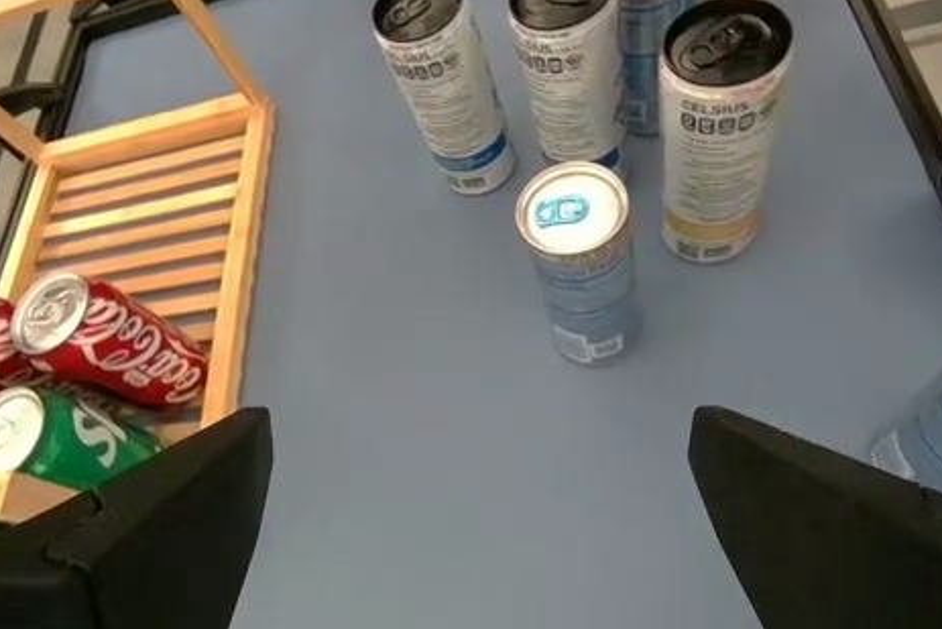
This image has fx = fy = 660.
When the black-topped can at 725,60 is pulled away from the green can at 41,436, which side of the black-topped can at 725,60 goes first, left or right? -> right
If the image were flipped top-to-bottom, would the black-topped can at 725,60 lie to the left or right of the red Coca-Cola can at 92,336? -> right
